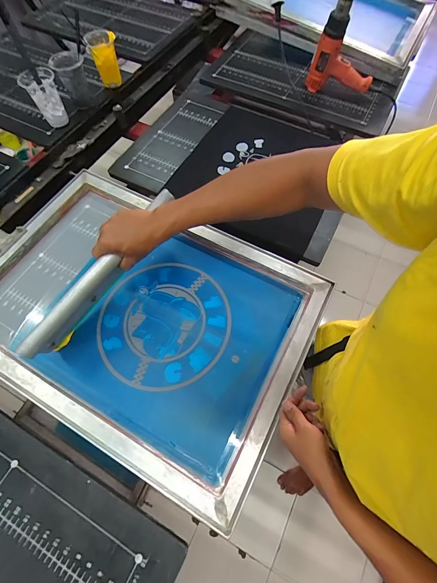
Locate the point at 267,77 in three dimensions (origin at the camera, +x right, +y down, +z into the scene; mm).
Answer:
(165, -720, 955)

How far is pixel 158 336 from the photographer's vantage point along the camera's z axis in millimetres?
562

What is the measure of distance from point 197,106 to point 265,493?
1.492 m

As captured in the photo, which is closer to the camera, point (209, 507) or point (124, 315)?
point (209, 507)

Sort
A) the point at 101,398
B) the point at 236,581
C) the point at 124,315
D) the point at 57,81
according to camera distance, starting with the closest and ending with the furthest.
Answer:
the point at 101,398
the point at 124,315
the point at 57,81
the point at 236,581

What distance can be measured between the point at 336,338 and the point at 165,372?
328mm

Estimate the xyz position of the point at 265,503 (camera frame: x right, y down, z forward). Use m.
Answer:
(0.196, 0.891, 1.179)

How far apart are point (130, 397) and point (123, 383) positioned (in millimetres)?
30

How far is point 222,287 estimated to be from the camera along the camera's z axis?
0.609 m

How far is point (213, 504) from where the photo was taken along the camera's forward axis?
16.64 inches

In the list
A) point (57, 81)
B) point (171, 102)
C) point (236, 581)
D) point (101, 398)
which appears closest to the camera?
point (101, 398)

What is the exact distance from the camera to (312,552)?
1105 millimetres

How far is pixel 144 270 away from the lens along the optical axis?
630mm

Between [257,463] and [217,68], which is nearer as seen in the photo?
[257,463]

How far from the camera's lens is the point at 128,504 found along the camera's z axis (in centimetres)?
44.9

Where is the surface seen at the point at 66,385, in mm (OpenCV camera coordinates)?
(-280, 174, 523)

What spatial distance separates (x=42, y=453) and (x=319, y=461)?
17.59 inches

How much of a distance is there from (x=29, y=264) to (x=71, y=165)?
0.281 meters

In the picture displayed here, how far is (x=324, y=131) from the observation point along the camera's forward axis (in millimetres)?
867

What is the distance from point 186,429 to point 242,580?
1062 mm

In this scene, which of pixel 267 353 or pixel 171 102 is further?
pixel 171 102

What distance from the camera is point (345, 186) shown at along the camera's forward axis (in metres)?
0.306

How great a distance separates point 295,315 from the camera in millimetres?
576
